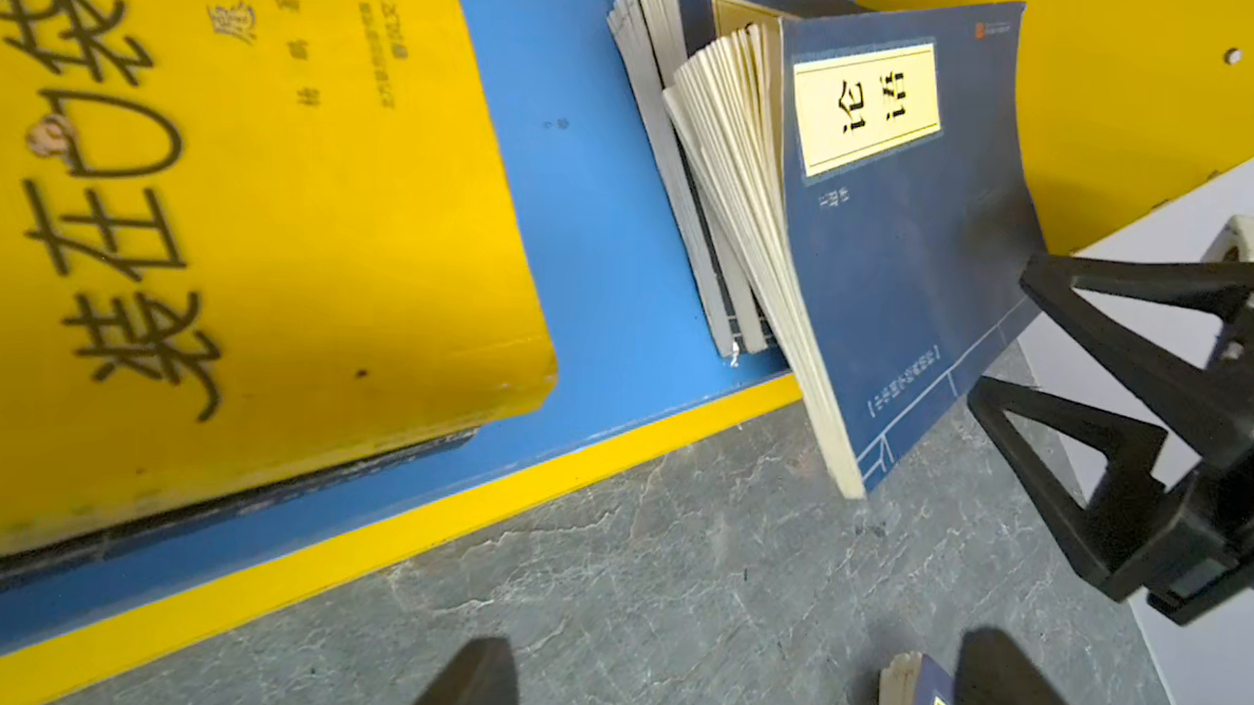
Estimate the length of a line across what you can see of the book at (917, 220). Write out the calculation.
True span ~ 13.9 cm
Edges: (825, 17), (984, 367)
Apparent span = sqrt((984 - 825)**2 + (367 - 17)**2) = 384 px
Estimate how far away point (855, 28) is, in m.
0.230
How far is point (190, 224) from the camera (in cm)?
10.6
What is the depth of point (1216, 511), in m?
0.216
